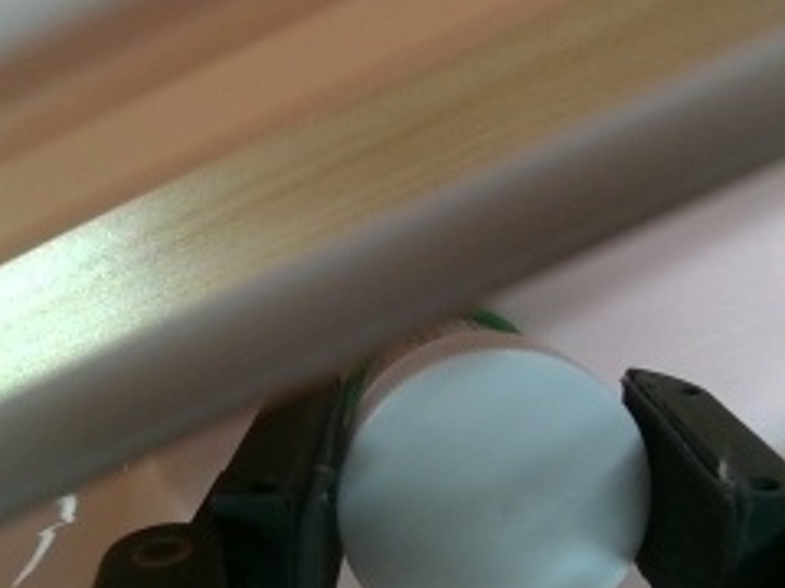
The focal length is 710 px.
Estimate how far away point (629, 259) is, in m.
0.14
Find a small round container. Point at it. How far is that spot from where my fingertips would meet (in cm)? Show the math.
Where the fingertips would meet: pixel (476, 429), depth ≈ 11.4 cm
Small round container: pixel (495, 481), depth ≈ 8.7 cm
Ahead = object depth − fingertip depth = 8.7 − 11.4 = -2.7 cm
Right of the fingertips ≈ 0.0 cm
Down from the fingertips ≈ 0.5 cm
Distance = √(ahead² + right² + down²) = √((-2.7)² + 0.0² + 0.5²) = 2.7 cm
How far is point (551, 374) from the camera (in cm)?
8.6
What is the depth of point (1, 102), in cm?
12.9
